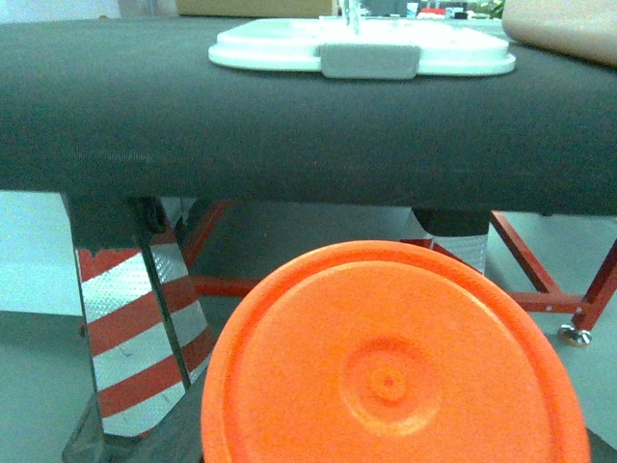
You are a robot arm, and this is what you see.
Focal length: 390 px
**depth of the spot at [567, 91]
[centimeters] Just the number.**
23.8

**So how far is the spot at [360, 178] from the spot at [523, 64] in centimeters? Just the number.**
16.4

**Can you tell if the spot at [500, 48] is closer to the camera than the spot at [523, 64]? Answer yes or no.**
Yes.

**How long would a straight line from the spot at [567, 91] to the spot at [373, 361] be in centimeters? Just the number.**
25.3

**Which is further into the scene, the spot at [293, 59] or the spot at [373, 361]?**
spot at [293, 59]

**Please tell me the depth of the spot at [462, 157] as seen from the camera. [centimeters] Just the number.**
23.8

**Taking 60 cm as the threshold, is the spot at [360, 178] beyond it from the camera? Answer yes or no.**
No.

